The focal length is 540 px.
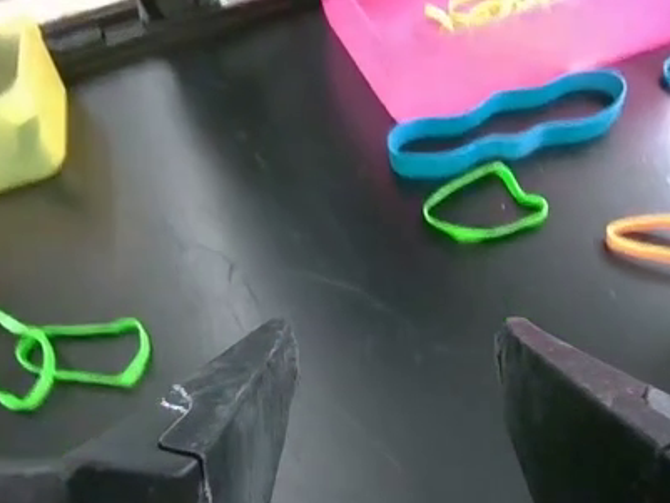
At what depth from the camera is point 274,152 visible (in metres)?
0.360

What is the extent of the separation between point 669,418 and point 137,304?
0.913ft

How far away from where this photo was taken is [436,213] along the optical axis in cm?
30.9

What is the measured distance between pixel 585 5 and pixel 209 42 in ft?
0.959

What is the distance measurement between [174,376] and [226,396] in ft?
0.697

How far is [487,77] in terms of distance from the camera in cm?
33.4

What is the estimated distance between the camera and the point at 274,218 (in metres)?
0.325

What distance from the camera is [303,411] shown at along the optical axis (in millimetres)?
248

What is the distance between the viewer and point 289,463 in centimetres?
23.5

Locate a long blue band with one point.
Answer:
(507,121)

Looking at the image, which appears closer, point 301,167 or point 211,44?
point 301,167

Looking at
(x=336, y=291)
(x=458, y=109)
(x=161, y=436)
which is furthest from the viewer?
(x=458, y=109)

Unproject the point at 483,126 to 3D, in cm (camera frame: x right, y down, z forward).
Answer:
(9.6, -8.1, 34.6)

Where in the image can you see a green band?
(487,204)

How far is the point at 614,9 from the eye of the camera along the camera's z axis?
32.7 centimetres

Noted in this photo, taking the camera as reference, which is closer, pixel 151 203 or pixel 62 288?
pixel 62 288

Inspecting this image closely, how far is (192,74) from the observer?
0.432 meters

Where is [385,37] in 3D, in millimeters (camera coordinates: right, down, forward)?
(29, -122, 308)

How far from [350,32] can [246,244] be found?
176 mm
